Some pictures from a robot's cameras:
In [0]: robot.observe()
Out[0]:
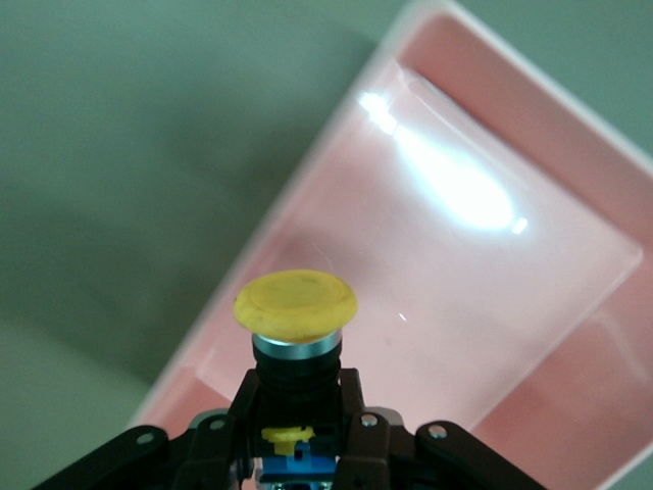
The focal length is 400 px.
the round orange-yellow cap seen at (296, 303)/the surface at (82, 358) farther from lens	surface at (82, 358)
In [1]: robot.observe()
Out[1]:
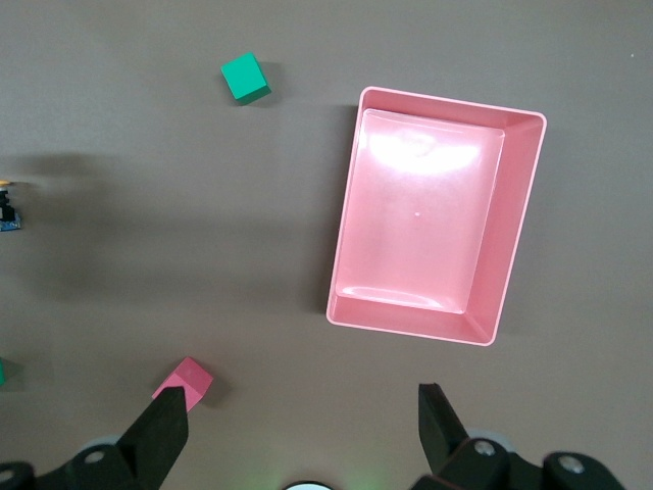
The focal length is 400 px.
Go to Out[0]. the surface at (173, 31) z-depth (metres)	0.269
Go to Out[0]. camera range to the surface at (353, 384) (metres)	0.145
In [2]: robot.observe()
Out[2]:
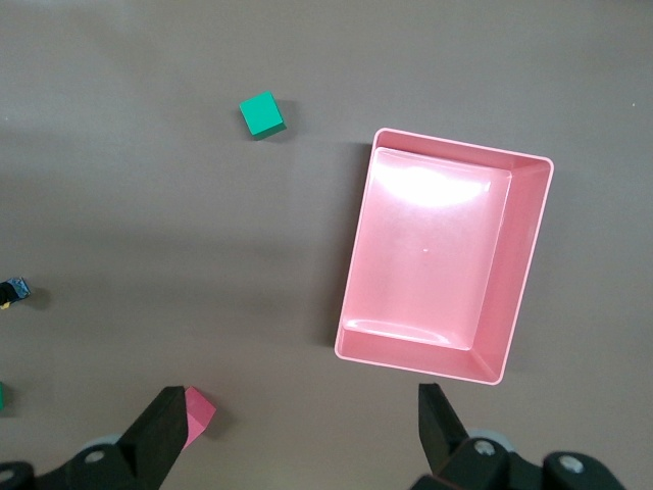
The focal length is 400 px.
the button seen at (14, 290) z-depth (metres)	0.634
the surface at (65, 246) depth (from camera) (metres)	0.651
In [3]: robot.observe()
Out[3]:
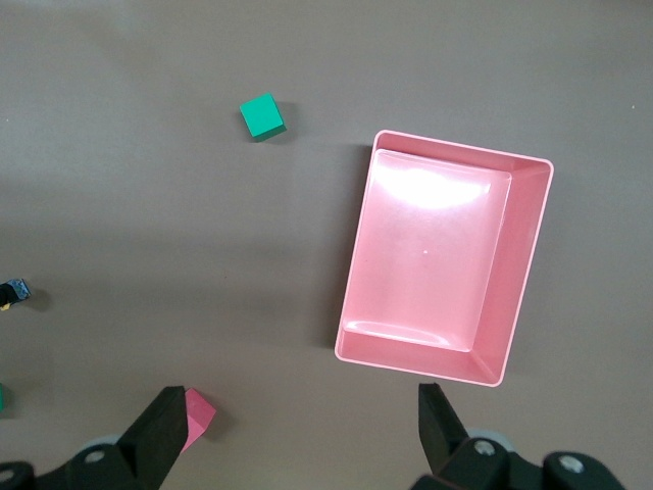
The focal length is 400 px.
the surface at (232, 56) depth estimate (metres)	0.603
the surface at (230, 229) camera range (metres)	0.639
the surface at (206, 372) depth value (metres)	0.673
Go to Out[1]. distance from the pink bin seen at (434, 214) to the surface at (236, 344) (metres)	0.396
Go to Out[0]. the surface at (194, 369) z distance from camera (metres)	0.337
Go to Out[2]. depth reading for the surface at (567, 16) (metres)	0.580
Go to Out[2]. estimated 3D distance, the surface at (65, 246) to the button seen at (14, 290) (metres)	0.103
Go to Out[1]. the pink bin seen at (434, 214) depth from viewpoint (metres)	0.623
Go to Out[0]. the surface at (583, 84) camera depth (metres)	0.255
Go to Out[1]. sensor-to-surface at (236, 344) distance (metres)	0.679
